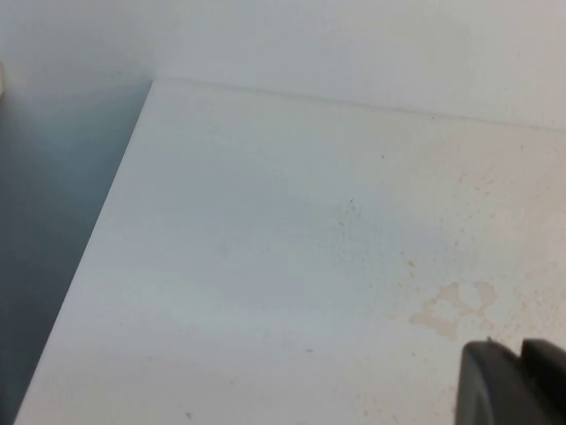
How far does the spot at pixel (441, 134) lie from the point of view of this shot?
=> 60 cm
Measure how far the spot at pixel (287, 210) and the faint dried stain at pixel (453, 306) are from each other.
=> 14 cm
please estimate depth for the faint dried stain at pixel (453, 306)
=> 43 cm
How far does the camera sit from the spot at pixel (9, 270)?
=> 75 cm
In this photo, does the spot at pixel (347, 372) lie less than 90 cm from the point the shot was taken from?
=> yes
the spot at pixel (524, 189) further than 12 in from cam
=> yes
